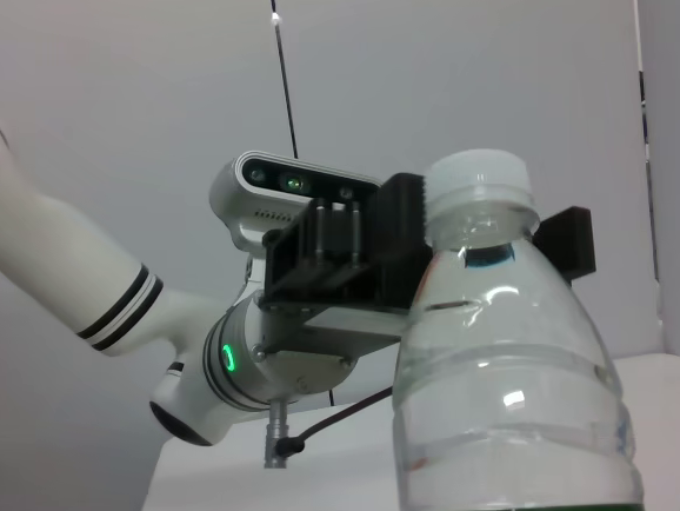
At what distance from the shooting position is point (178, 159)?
77.4 cm

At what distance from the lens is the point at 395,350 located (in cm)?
83.8

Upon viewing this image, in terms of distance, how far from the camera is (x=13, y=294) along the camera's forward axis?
772 millimetres

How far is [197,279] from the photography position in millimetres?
795

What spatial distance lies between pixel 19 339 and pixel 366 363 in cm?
38.3

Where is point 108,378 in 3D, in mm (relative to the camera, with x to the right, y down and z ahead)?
(-256, 136, 798)

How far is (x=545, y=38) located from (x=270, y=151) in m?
0.331

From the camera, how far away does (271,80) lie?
77.2 centimetres

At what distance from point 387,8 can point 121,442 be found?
1.845 ft

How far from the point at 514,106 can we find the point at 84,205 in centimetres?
48.5

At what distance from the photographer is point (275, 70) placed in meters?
0.771

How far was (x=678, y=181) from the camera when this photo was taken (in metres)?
0.784

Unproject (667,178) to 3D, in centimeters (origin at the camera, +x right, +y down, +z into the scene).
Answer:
(36.7, -8.6, 80.2)

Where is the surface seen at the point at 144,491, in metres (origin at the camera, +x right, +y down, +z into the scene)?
(-0.222, 0.267, 0.817)

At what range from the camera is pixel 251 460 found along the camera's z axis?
0.699m

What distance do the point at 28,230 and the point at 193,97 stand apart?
401 mm

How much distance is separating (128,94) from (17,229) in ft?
1.314

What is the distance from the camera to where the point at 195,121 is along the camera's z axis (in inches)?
30.33
